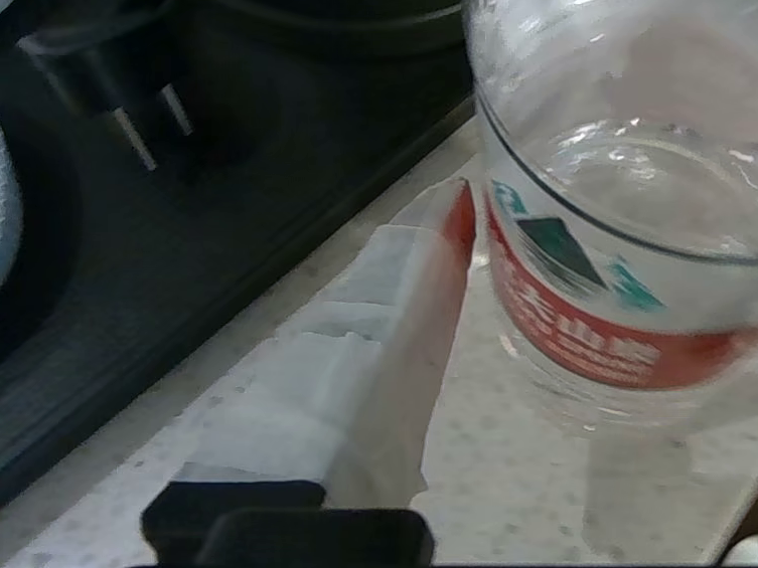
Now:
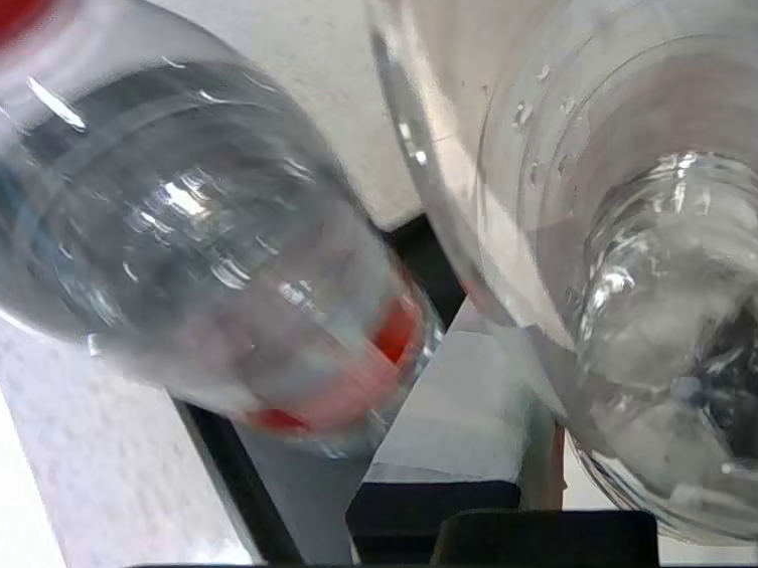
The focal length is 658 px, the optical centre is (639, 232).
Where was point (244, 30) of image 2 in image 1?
out of view
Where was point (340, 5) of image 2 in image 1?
out of view
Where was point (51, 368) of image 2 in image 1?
out of view
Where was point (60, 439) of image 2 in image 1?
out of view
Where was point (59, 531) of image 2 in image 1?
out of view
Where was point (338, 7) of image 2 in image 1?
out of view
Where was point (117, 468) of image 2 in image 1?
out of view
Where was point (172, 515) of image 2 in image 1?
out of view
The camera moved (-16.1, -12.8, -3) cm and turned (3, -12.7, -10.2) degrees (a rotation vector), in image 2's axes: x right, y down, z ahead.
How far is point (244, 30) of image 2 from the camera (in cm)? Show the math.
Same point in image 1: out of view, so can't triangulate
Depth ≈ 35.7 cm
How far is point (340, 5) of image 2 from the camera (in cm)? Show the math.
Same point in image 1: out of view, so can't triangulate
Depth ≈ 37.1 cm
